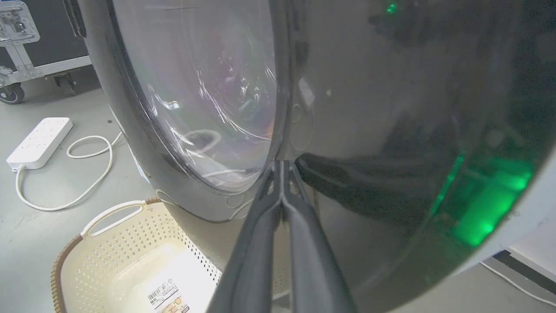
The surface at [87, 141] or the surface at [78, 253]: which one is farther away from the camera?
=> the surface at [87, 141]
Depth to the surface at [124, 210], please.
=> 0.502 m
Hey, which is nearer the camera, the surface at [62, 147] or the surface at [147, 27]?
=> the surface at [147, 27]
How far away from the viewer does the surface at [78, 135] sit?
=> 0.755 m
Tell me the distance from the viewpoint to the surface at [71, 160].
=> 0.671 m
